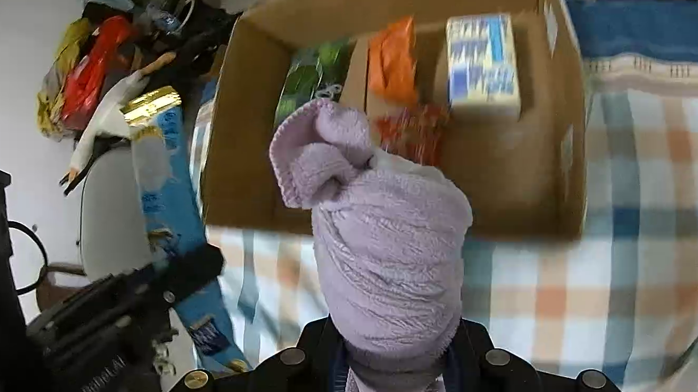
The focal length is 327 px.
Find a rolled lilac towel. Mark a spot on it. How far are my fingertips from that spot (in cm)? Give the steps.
Where the fingertips would meet: pixel (393, 301), depth ≈ 12.9 cm
Rolled lilac towel: pixel (391, 254), depth ≈ 7.8 cm
Ahead = object depth − fingertip depth = 7.8 − 12.9 = -5.1 cm
Right of the fingertips ≈ -0.1 cm
Down from the fingertips ≈ -2.6 cm
Distance = √(ahead² + right² + down²) = √((-5.1)² + (-0.1)² + (-2.6)²) = 5.7 cm
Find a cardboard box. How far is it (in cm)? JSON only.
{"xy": [554, 13], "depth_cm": 20.0}
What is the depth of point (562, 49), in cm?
20.1
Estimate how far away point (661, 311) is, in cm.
21.1
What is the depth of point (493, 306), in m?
0.277
